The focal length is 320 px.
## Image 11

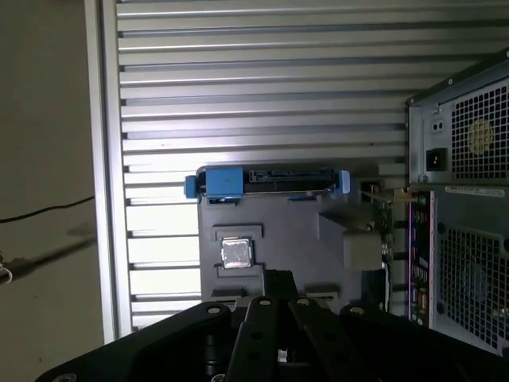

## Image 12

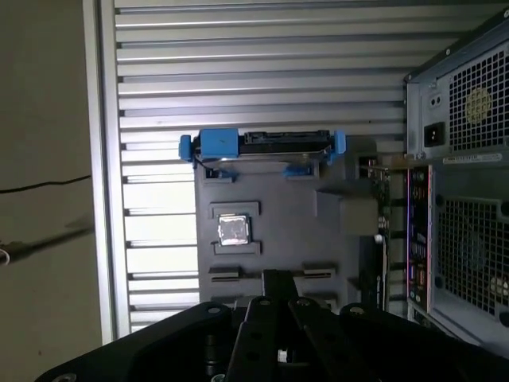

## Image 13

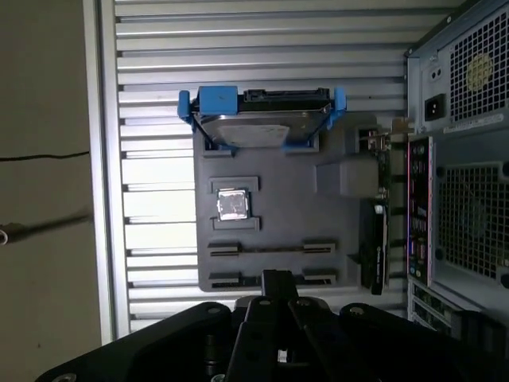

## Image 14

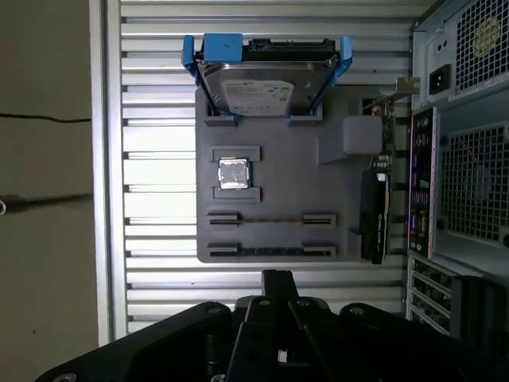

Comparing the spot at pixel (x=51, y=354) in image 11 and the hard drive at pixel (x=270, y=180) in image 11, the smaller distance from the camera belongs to the hard drive at pixel (x=270, y=180) in image 11.
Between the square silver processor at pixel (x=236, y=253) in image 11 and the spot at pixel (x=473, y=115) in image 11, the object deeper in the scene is the square silver processor at pixel (x=236, y=253) in image 11.
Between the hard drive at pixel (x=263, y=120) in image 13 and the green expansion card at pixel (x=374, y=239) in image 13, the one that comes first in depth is the hard drive.
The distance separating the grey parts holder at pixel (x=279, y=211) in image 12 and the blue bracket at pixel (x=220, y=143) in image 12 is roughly 6.7 inches.
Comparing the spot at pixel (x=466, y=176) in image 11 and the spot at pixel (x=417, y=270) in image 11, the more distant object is the spot at pixel (x=417, y=270) in image 11.
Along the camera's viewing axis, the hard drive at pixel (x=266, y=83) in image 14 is 9.9 inches out.
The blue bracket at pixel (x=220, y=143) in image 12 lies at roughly 8.6 inches from the camera.
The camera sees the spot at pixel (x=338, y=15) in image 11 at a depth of 14.5 inches.
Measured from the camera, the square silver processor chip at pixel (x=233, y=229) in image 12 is 14.2 inches away.
